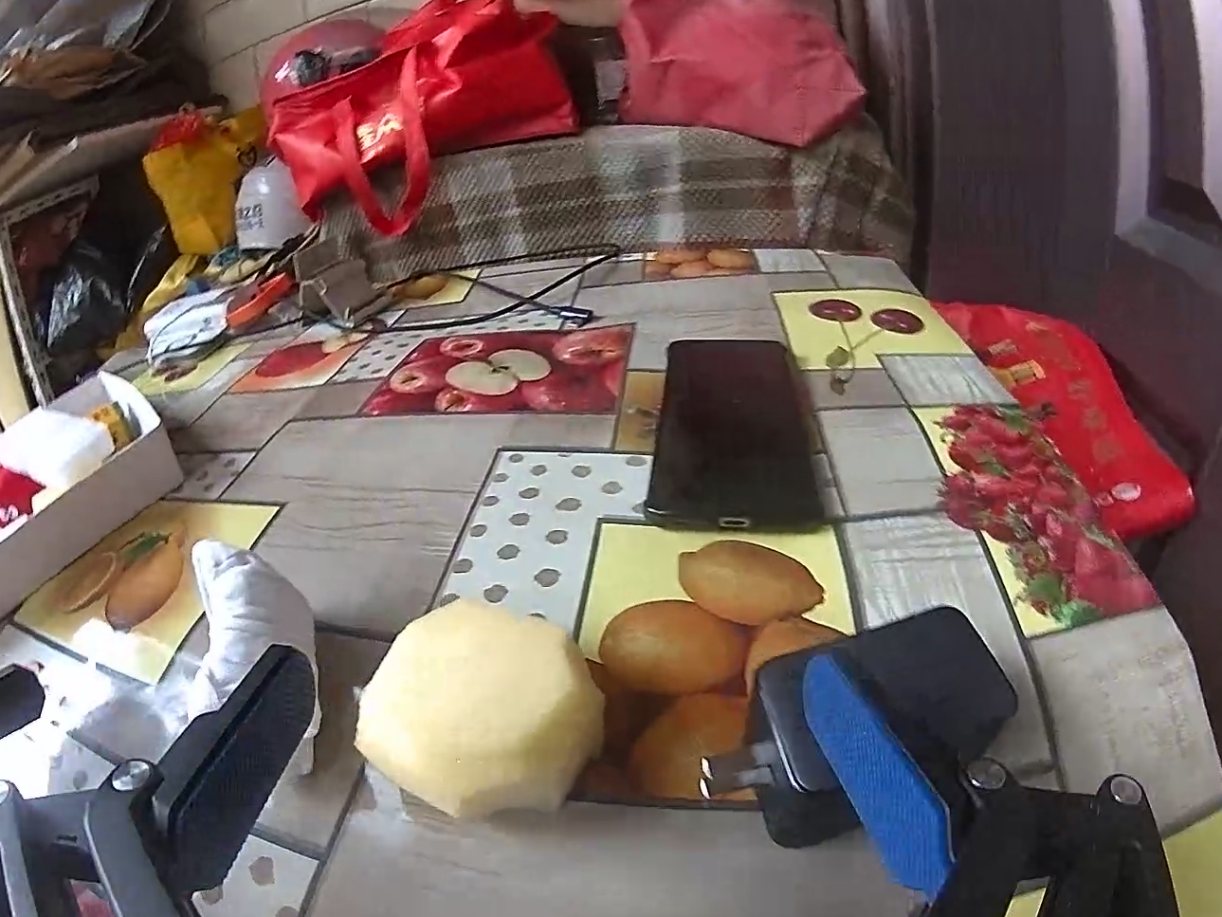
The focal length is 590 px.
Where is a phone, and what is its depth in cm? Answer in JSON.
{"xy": [732, 464], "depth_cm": 24.9}
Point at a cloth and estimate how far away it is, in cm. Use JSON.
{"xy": [626, 185], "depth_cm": 58.3}
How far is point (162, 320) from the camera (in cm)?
55.0
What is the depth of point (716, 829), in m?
0.130
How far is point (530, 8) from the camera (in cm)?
57.5
